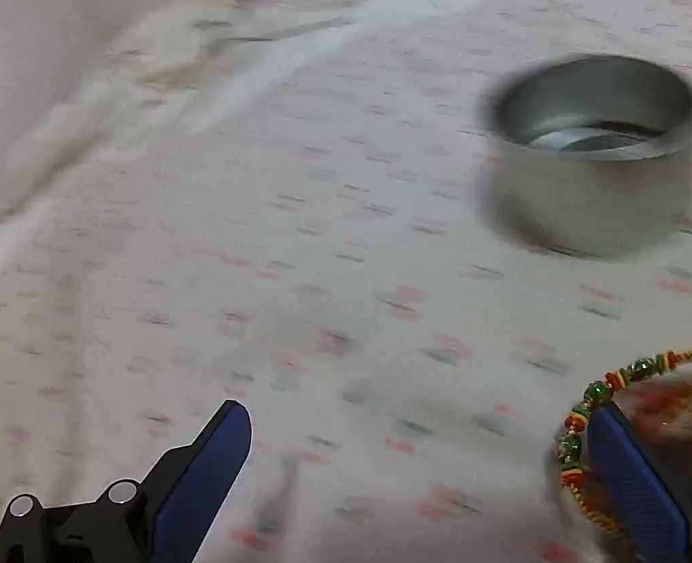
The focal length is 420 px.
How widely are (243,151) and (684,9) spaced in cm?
41.4

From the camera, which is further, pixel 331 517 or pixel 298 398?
pixel 298 398

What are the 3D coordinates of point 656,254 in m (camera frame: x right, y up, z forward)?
(0.114, 0.011, 0.124)

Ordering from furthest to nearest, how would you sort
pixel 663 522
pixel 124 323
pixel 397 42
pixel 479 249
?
pixel 397 42, pixel 124 323, pixel 479 249, pixel 663 522

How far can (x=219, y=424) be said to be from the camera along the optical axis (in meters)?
0.10

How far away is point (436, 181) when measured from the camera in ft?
0.69

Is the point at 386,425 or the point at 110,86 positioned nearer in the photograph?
the point at 386,425

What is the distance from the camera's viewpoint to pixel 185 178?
0.37m

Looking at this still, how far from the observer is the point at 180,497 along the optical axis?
74mm

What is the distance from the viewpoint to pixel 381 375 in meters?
0.15

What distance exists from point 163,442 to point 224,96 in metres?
0.52

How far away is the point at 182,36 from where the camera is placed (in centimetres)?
64.3

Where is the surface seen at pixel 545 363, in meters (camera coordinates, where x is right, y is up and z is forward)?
(0.065, -0.027, 0.124)

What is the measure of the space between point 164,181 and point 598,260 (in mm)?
465

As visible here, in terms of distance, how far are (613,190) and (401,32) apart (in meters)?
0.38

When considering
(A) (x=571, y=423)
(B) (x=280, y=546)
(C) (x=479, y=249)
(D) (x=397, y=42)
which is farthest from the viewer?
(D) (x=397, y=42)

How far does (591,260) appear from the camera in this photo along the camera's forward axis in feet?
0.45

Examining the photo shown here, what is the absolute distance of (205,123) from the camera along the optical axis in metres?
0.52

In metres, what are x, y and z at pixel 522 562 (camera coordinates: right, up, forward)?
(0.046, -0.080, 0.090)

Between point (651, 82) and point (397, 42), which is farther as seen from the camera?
point (397, 42)

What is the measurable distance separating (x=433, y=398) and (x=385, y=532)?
50mm

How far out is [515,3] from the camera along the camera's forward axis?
0.32 m

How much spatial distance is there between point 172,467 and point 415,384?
0.09 metres
